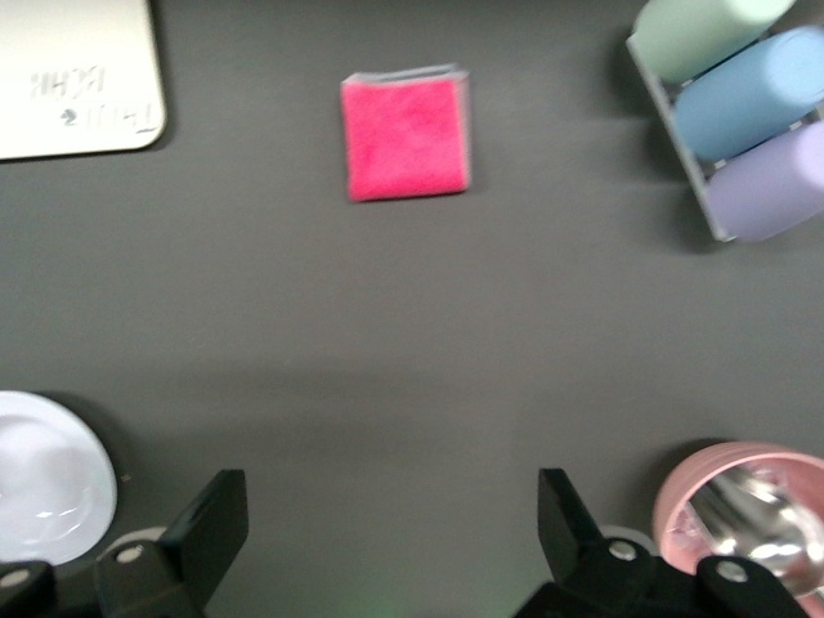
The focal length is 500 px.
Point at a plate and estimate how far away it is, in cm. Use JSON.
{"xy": [58, 483], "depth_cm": 58.8}
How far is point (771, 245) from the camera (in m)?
0.509
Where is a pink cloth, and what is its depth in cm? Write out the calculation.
Pixel: (404, 119)
Endpoints: (403, 71), (413, 196)
Span in pixels = sqrt((413 - 403)^2 + (196 - 71)^2) = 125 px
True span: about 12.3 cm
Depth = focal length * true span / span in pixels = 500 * 12.3 / 125 = 49.2 cm
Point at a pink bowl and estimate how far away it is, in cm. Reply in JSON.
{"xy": [796, 470], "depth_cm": 49.3}
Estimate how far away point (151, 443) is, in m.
0.592
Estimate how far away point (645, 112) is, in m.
0.492
